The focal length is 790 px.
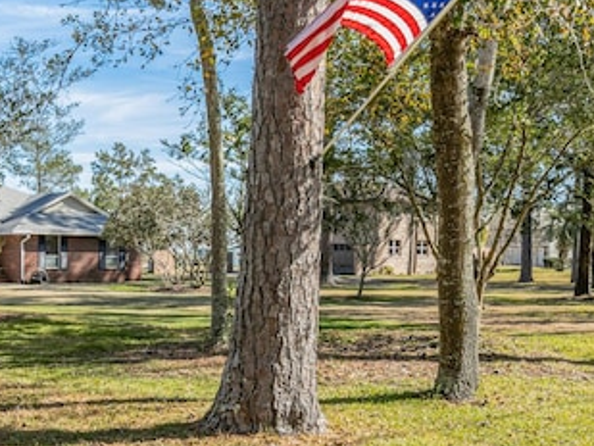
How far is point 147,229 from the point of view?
1227 inches

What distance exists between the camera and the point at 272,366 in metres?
6.10

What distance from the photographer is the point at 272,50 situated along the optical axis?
6158 millimetres

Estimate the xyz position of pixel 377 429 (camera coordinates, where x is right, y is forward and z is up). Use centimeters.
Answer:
(66, 665, -173)

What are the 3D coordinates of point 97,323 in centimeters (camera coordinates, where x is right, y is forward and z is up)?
(-427, 1640, -215)

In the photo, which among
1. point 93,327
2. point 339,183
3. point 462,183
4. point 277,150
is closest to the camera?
point 277,150

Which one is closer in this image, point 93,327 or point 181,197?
point 93,327

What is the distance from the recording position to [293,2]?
20.3 ft

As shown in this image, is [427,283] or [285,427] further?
[427,283]

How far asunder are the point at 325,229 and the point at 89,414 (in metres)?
21.8

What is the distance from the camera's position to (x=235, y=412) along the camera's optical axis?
20.2 feet

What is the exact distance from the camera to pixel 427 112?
38.1ft

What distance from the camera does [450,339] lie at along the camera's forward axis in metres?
8.14

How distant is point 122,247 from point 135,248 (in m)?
0.64

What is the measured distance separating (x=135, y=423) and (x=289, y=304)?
5.99ft

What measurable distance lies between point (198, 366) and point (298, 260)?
4.66 m

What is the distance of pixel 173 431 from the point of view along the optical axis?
632 cm

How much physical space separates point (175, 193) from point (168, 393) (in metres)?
23.8

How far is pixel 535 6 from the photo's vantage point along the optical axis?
22.4ft

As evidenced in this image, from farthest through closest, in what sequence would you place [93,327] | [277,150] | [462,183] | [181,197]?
1. [181,197]
2. [93,327]
3. [462,183]
4. [277,150]

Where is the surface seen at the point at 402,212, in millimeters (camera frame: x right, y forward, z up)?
(3110, 23988, 307)

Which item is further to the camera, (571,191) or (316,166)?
(571,191)

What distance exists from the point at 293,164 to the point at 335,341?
7.07 meters
